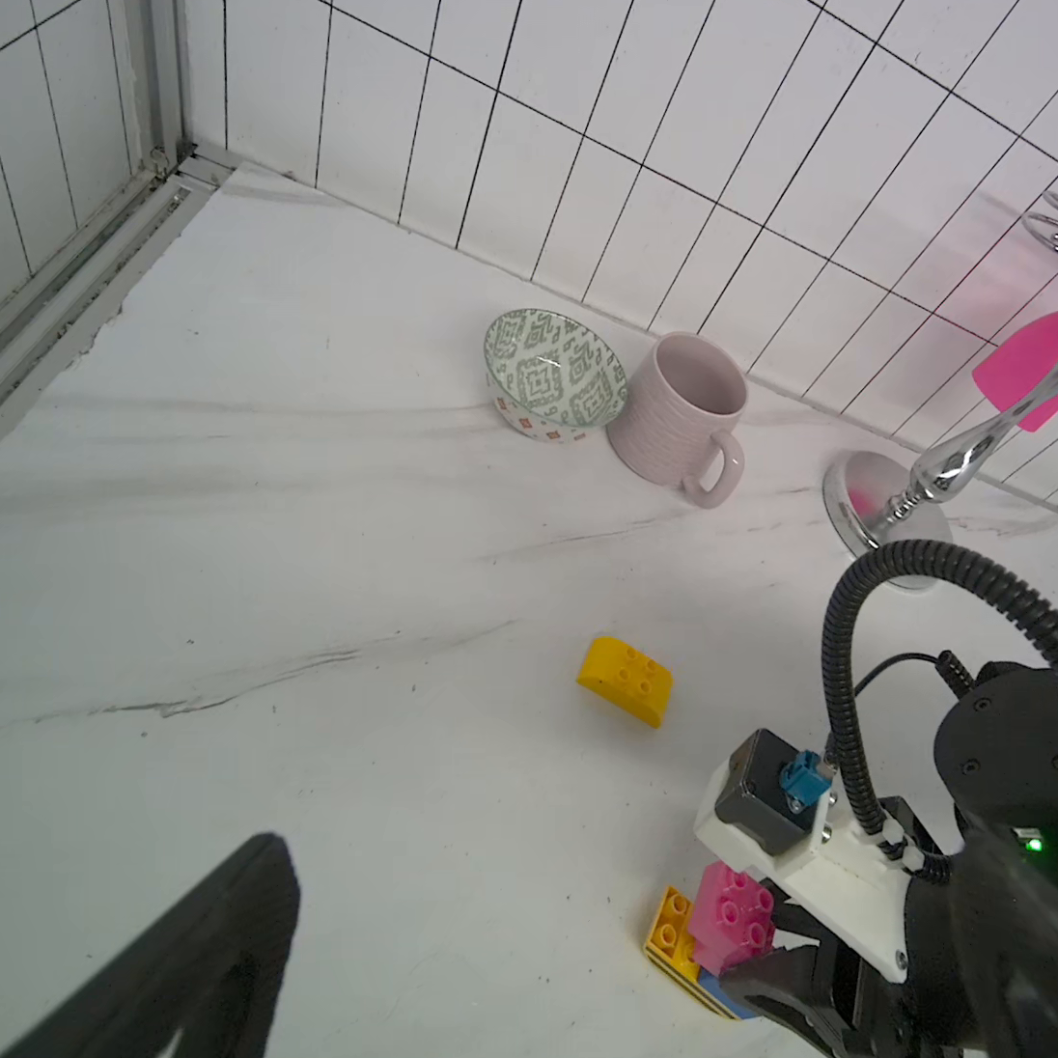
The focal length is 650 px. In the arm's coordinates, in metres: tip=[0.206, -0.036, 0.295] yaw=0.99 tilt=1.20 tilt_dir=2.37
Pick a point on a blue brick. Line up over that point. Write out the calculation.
Blue brick: at (709, 981)
Where the gripper would land: (338, 1001)
Gap right in the image ~ 0.175 m
Gap up in the image ~ 0.010 m
Image right, in the arm's axes = (cos(yaw), sin(yaw)) = (cos(0.99), sin(0.99)) = (0.549, 0.836)
Image up, in the arm's axes = (-sin(yaw), cos(yaw)) = (-0.836, 0.549)
Move = gap right * image right + gap up * image up = 0.175 * (0.549, 0.836) + 0.010 * (-0.836, 0.549) = (0.088, 0.152) m
Target = tip + move = (0.206, -0.036) + (0.088, 0.152) = (0.294, 0.116) m
Distance to move = sqrt(0.088**2 + 0.152**2) = 0.176 m
Lined up before moving (within 0.02 m)? 0.176 >= 0.02, so no
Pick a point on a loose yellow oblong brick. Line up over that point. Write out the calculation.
Loose yellow oblong brick: at (625, 682)
Where the gripper would land: (338, 1001)
Gap right in the image ~ 0.136 m
Gap up in the image ~ 0.159 m
Image right, in the arm's axes = (cos(yaw), sin(yaw)) = (cos(0.99), sin(0.99)) = (0.549, 0.836)
Image up, in the arm's axes = (-sin(yaw), cos(yaw)) = (-0.836, 0.549)
Move = gap right * image right + gap up * image up = 0.136 * (0.549, 0.836) + 0.159 * (-0.836, 0.549) = (-0.058, 0.201) m
Target = tip + move = (0.206, -0.036) + (-0.058, 0.201) = (0.148, 0.165) m
Distance to move = sqrt((-0.058)**2 + 0.201**2) = 0.209 m
Lined up before moving (within 0.02 m)? 0.209 >= 0.02, so no
